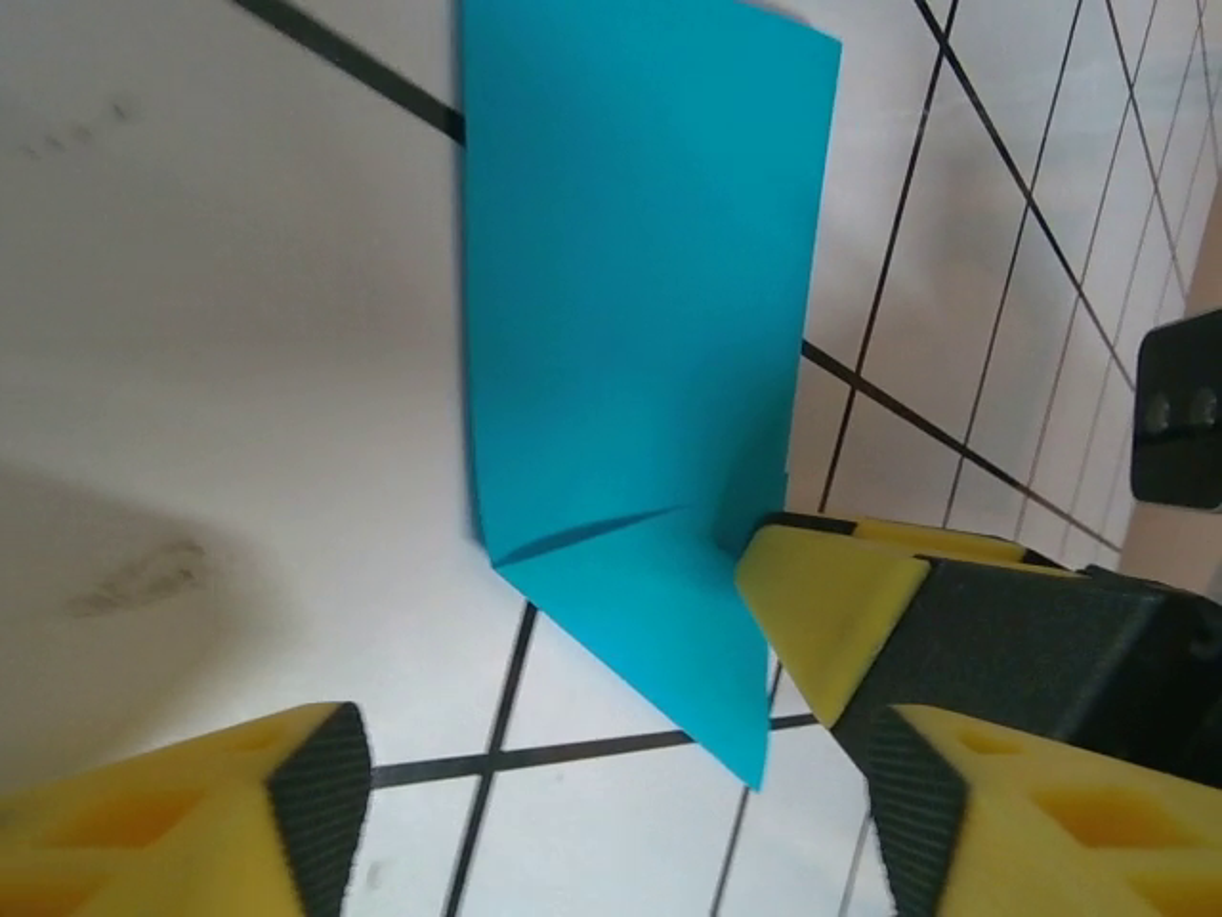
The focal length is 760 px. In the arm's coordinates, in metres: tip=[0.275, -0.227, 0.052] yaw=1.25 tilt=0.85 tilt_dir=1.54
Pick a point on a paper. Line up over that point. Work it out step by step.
Paper: at (642, 163)
Where the gripper would land: (422, 630)
Offset right in the picture ≈ 0.050 m
Offset up in the picture ≈ 0.076 m
Picture right, in the arm's axes = (cos(yaw), sin(yaw)) = (cos(1.25), sin(1.25)) = (0.315, 0.949)
Picture up, in the arm's axes = (-sin(yaw), cos(yaw)) = (-0.949, 0.315)
Move = offset right * picture right + offset up * picture up = 0.050 * (0.315, 0.949) + 0.076 * (-0.949, 0.315) = (-0.056, 0.071) m
Goal = tip + move = (0.275, -0.227) + (-0.056, 0.071) = (0.219, -0.156) m
Length of the move = sqrt((-0.056)^2 + 0.071^2) = 0.090 m
Lined up to begin with (within 0.02 m)? 0.090 >= 0.02, so no
